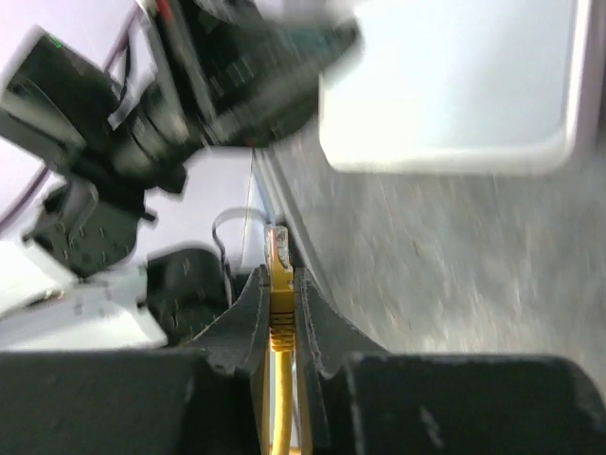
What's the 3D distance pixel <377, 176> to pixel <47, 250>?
distance from pixel <377, 176> to pixel <47, 250> is roughly 247 millimeters
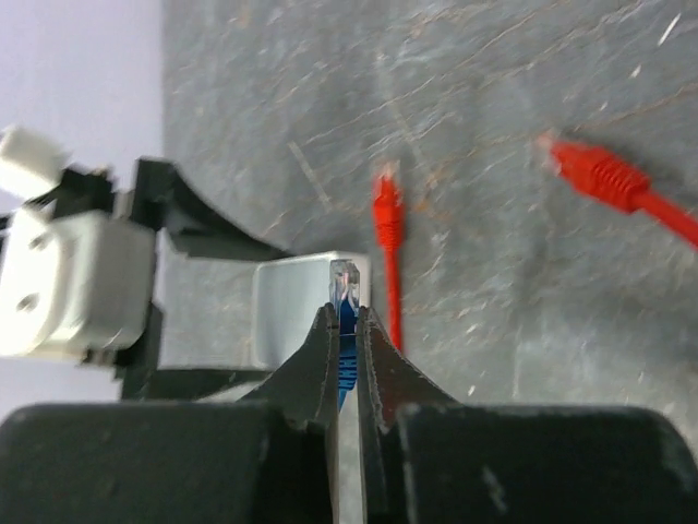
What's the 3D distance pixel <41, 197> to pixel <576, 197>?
distance from pixel <41, 197> to pixel <576, 197> is roughly 180 millimeters
